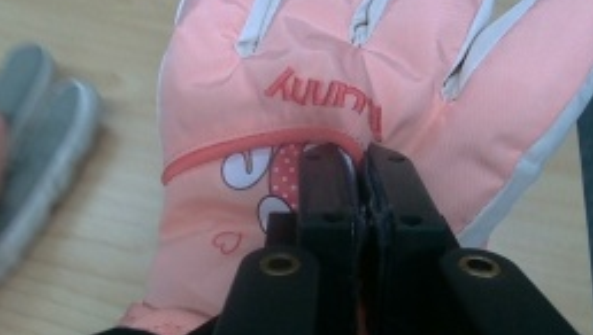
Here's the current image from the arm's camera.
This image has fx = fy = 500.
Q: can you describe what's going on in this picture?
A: a black gripper is reaching over a pink padded glove with white trim, a cartoon design and stitched lettering. the glove is lying on a pale wood-look surface. part of some grey footwear shows at the left edge, a bit blurry.
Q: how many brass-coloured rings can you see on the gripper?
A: there are two brass-coloured rings on it.
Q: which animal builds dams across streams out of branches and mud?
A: beavers do that.
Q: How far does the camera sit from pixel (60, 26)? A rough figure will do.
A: ~0.30 meters
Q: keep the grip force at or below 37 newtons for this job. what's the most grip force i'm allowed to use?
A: you can use up to 37 newtons.
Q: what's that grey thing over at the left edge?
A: it looks like some grey footwear, maybe a pair of slippers or shoes.
